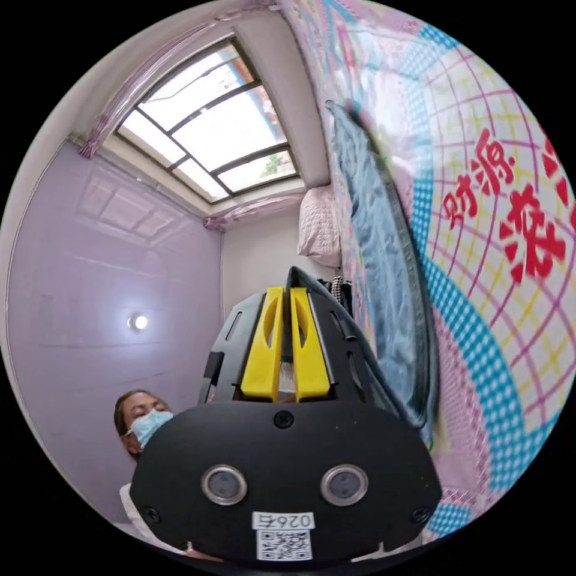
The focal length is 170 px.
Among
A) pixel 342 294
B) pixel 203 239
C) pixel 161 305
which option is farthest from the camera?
pixel 203 239

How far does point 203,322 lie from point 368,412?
259.7cm

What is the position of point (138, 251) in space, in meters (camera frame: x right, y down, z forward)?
(-1.656, -0.466, 1.403)

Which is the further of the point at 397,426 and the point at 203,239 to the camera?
the point at 203,239

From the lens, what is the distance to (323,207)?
1.91 m

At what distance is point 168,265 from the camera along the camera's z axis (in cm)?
178.8

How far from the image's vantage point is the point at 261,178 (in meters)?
2.07

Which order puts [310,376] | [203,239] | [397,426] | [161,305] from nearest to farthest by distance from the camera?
[397,426] < [310,376] < [161,305] < [203,239]

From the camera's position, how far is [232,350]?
75 mm

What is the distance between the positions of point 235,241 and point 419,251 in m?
2.82

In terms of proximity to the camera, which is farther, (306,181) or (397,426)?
(306,181)

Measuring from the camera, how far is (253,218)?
251.2 cm

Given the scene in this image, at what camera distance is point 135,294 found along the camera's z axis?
1.36 m

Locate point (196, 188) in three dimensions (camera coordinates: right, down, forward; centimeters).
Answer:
(-135.0, -154.5, 200.1)

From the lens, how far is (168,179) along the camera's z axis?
160.1 cm

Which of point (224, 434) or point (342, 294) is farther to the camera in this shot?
point (342, 294)

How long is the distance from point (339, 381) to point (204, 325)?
2.60 metres

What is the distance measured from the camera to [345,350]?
74 mm

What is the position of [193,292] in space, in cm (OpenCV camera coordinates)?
(-132.7, -1.4, 216.0)

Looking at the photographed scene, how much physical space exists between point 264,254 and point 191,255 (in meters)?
1.08

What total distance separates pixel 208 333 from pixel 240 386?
263.2 cm

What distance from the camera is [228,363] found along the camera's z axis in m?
0.07

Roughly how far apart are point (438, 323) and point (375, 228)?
0.619 feet
